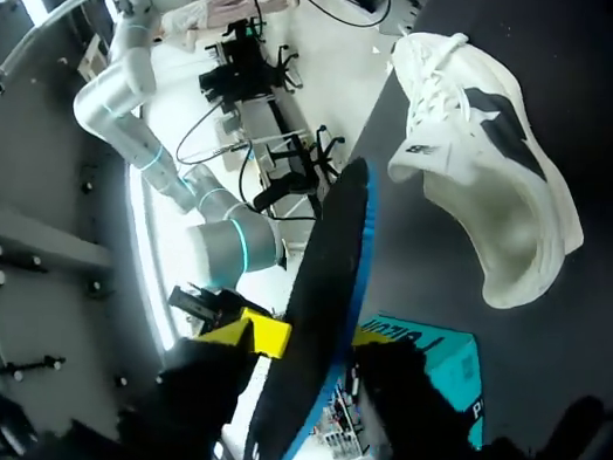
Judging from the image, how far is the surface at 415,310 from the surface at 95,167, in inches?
A straight line from the surface at 415,310 to the surface at 95,167 would be 171.0in long.

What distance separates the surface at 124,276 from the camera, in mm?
From where the picture was taken, the surface at 124,276 is about 2616mm away.

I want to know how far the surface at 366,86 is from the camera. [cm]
The surface at 366,86 sits 148.8cm from the camera.

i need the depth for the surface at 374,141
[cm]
Along the camera's viewing axis, the surface at 374,141 is 43.5cm out.

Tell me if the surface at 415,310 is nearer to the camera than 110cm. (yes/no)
yes

